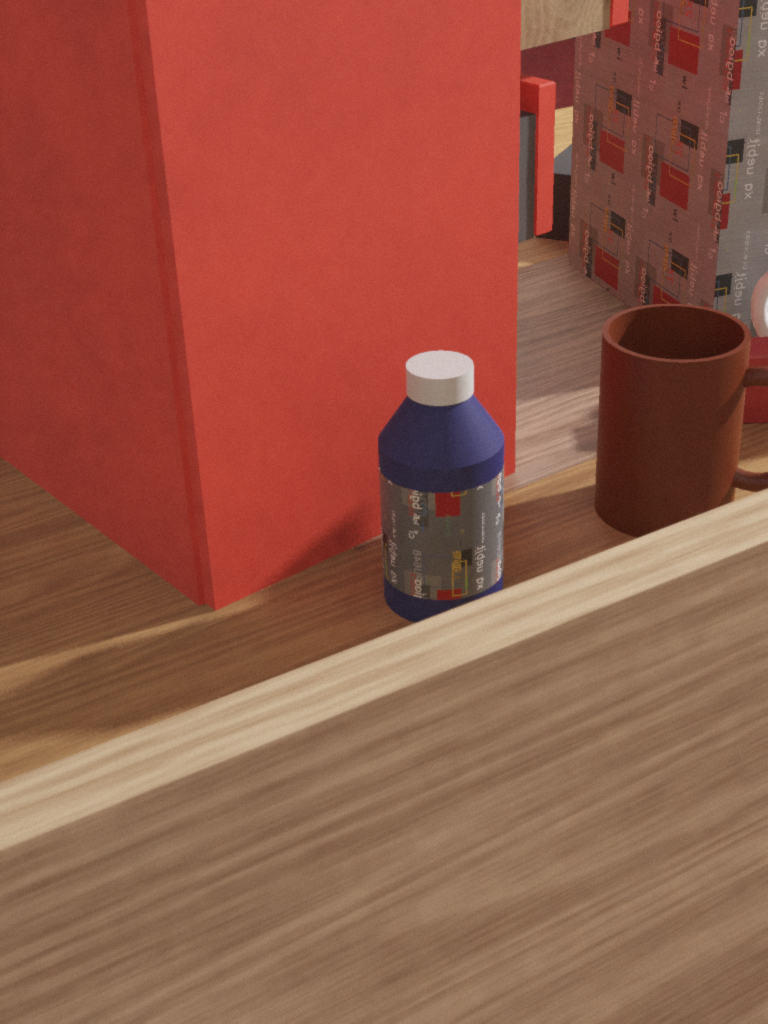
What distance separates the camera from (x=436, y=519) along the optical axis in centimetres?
64.5

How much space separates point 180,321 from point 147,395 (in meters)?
0.06

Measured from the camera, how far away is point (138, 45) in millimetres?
564

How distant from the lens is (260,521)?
0.69 m

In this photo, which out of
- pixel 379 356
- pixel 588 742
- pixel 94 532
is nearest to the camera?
pixel 588 742

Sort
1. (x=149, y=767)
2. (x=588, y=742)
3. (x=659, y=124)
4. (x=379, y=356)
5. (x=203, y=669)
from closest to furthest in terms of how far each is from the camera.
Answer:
1. (x=149, y=767)
2. (x=588, y=742)
3. (x=203, y=669)
4. (x=379, y=356)
5. (x=659, y=124)

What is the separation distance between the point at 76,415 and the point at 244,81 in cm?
21.4

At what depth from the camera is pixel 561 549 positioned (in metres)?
0.73

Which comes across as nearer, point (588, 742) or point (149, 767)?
point (149, 767)

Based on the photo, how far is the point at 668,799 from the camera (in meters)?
0.40

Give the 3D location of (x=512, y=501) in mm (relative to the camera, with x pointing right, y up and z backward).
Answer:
(69, 6, -773)

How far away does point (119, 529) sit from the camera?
0.74 metres

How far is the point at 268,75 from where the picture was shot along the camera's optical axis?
59.8 cm

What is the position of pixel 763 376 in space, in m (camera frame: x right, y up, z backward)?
(0.185, 0.066, -0.700)

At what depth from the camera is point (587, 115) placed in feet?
3.27

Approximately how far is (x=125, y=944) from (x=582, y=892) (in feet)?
0.46

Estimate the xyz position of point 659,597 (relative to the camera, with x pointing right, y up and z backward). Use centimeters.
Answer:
(6.9, -2.2, -36.2)

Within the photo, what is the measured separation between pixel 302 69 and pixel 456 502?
0.20 meters

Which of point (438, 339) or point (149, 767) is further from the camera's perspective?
point (438, 339)

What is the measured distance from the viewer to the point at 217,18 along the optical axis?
572 millimetres

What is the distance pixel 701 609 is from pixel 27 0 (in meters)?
0.42

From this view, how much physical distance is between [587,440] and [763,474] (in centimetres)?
12.7
